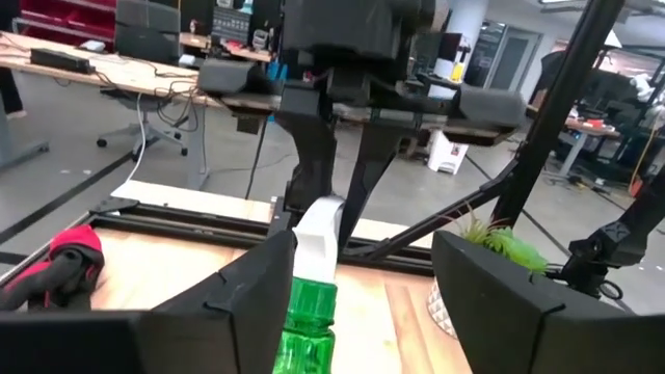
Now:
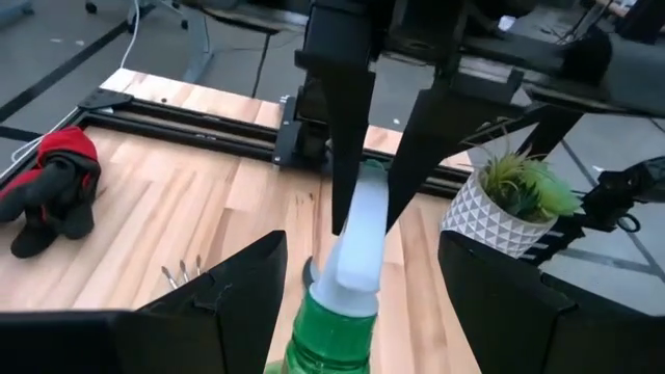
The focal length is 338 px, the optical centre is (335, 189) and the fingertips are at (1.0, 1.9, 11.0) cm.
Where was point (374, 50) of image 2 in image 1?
[326, 113]
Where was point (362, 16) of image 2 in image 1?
[312, 89]
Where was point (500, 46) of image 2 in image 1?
[401, 100]
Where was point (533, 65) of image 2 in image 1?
[425, 110]
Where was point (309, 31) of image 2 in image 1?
[282, 100]
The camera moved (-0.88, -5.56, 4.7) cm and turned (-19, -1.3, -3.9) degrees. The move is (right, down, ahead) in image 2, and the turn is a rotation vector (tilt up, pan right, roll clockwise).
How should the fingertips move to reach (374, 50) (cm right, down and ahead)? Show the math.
In image 1: (326, 113)
Lens distortion: small
Without the rotation = (326, 113) rotated by (19, 1.3, 3.9) degrees = (343, -20)
Disparity in y = -20 − 50 = -70 px
Pixels from centre = -20 − 189 = -209 px
Depth = (focal length × move down − pixels from centre × move ahead) ÷ disparity = (338 × (-5.56) − (-209) × 4.7) ÷ (-70) = (-1879.28 − (-982.3)) ÷ (-70) = -896.98 ÷ (-70) = 12.8 cm
Right of the camera = (x − centre x) × depth ÷ focal length = (374 − 335) × 12.8 ÷ 338 = 1.5 cm
Down from the camera = (y − centre y) × depth ÷ focal length = (50 − 189) × 12.8 ÷ 338 = -5.3 cm
From the fingertips = (right, down, depth) − fingertips = (1.5, -5.3, 12.8) − (1.0, 1.9, 11.0) = (0.5, -7.2, 1.8) cm
Between the fingers? no
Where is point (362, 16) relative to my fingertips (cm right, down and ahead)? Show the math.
In image 1: (312, 89)
Lens distortion: small
Without the rotation = (312, 89) rotated by (19, 1.3, 3.9) degrees = (329, -53)
Disparity in y = -53 − 16 = -69 px
Pixels from centre = -53 − 189 = -242 px
Depth = (focal length × move down − pixels from centre × move ahead) ÷ disparity = (338 × (-5.56) − (-242) × 4.7) ÷ (-69) = (-1879.28 − (-1137.4)) ÷ (-69) = -741.88 ÷ (-69) = 10.8 cm
Right of the camera = (x − centre x) × depth ÷ focal length = (362 − 335) × 10.8 ÷ 338 = 0.9 cm
Down from the camera = (y − centre y) × depth ÷ focal length = (16 − 189) × 10.8 ÷ 338 = -5.5 cm
From the fingertips = (right, down, depth) − fingertips = (0.9, -5.5, 10.8) − (1.0, 1.9, 11.0) = (-0.1, -7.4, -0.2) cm
Between the fingers? no
